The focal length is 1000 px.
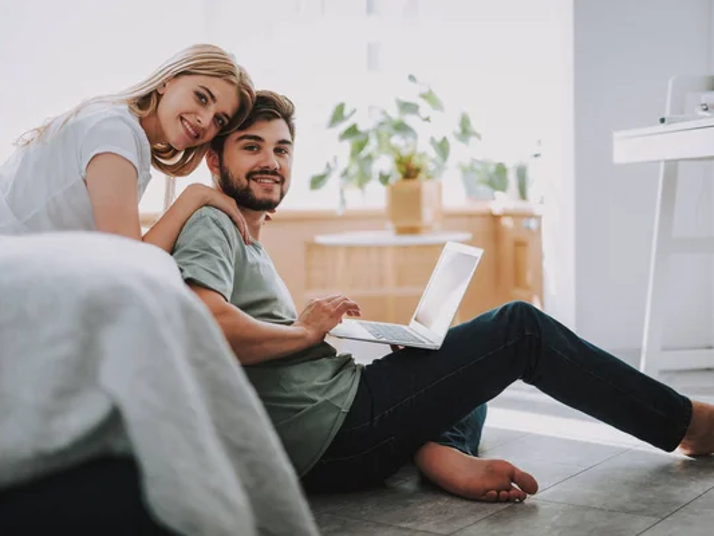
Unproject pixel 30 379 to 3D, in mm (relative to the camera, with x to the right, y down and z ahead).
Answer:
(-328, 112, 1001)

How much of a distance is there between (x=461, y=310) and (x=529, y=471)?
2210 millimetres

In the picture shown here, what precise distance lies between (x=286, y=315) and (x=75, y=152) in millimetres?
495

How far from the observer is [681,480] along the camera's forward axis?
203 centimetres

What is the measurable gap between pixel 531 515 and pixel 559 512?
0.06m

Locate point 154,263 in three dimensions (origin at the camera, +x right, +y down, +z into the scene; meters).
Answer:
(-0.24, -0.01, 1.18)

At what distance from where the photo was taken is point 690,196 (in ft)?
12.4

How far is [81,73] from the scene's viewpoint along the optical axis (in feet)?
13.0

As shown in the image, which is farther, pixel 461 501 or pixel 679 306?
pixel 679 306

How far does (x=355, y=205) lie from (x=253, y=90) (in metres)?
2.49

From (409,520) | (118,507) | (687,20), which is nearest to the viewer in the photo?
(118,507)

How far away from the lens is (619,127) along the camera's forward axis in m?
3.78

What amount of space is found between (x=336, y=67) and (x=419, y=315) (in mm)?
2286

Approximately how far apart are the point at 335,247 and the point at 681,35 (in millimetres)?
1634

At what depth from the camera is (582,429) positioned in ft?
8.44

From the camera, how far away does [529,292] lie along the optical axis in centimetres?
425

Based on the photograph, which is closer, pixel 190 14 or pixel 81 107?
pixel 81 107

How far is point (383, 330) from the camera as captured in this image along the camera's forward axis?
203 centimetres

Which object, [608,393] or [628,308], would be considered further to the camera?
[628,308]

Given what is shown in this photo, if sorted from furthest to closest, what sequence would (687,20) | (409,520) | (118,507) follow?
1. (687,20)
2. (409,520)
3. (118,507)

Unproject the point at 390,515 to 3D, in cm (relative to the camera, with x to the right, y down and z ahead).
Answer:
(6, 45, 184)

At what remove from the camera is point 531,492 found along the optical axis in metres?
1.89

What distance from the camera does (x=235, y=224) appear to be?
6.20ft
